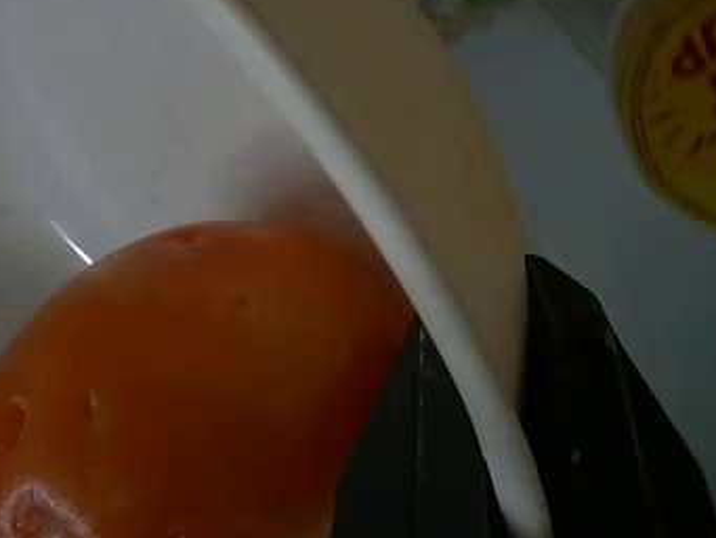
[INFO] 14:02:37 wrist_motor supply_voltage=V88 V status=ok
Input: Give me the depth of the fruit at pixel column 175, row 438. [m] Answer in JSON.
Output: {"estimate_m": 0.103}
Input: Please determine how far apart the surface at column 364, row 465 and the surface at column 402, row 518 are. [m] Answer in JSON.
Output: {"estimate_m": 0.006}
Input: Distance between the fruit at pixel column 175, row 438 and the surface at column 492, row 520 please
[m] Answer in JSON.
Output: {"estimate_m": 0.048}
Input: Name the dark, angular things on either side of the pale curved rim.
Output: Gripper fingers
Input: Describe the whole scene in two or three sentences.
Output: A pale, curved container fills much of the view, with a large, rounded orange object inside it. Two black gripper fingers straddle the container's rim near the bottom. Outside the container, a round yellow item with red lettering sits at the upper right on a pale grey surface.
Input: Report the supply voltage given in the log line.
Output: V88 V
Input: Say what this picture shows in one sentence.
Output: A dim close-up shows a rounded orange object inside a pale container, with dark gripper fingers on either side of the container's rim.
